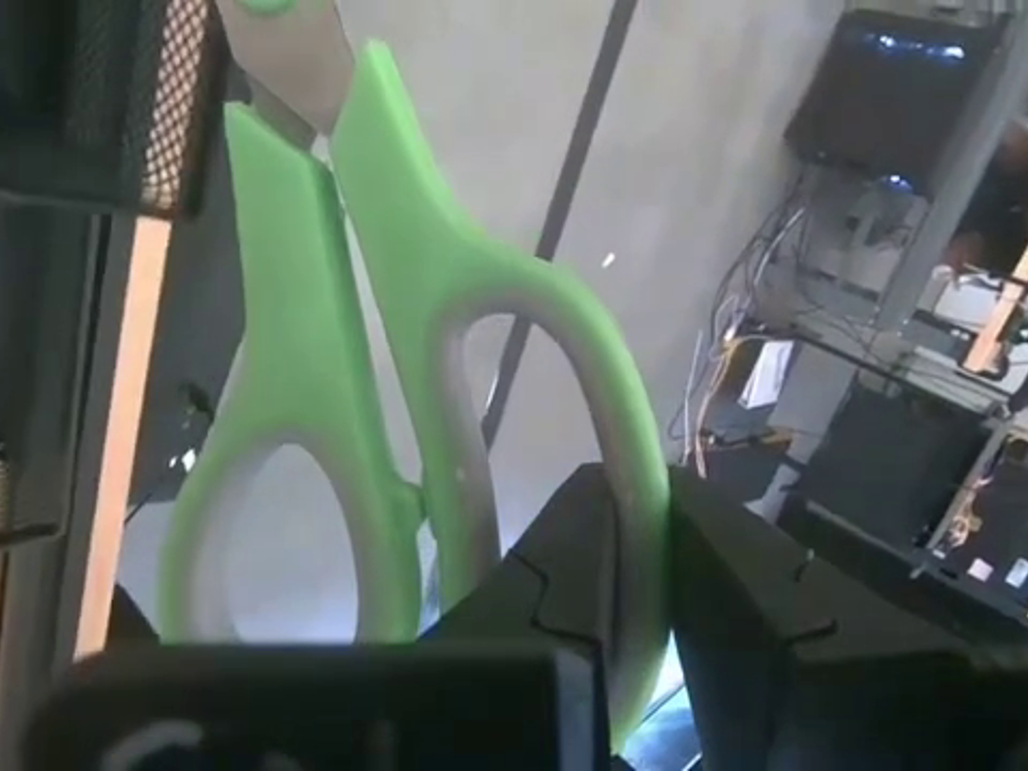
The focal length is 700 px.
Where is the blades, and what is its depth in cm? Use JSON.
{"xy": [292, 61], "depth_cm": 9.8}
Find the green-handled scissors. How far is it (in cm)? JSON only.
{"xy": [311, 322], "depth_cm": 10.2}
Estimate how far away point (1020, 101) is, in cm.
205.4
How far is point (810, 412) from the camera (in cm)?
340.3
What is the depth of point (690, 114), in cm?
184.3
